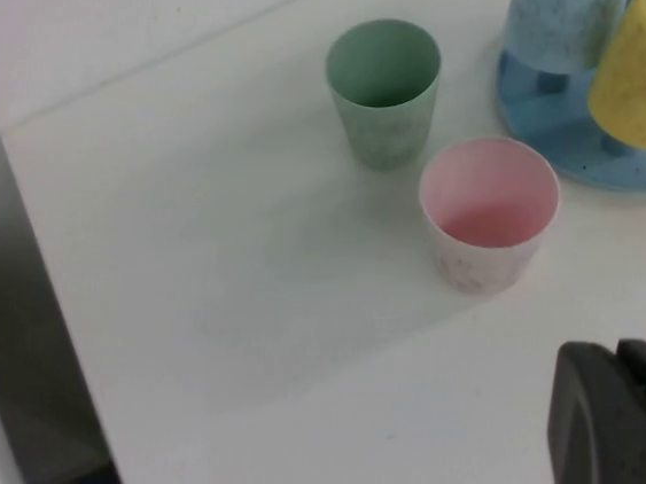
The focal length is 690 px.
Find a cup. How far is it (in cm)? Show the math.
Position in the image: (382, 65)
Opposite edges: (383, 20), (383, 169)
Apparent size = 169 - 20 = 149 px
Physical size ≈ 10.8 cm
Distance from the camera = focal length × physical size / apparent size = 690 × 10.8 / 149 = 50.0 cm
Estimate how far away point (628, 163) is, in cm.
50.1
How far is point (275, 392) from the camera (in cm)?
44.9
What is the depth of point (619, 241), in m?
0.47
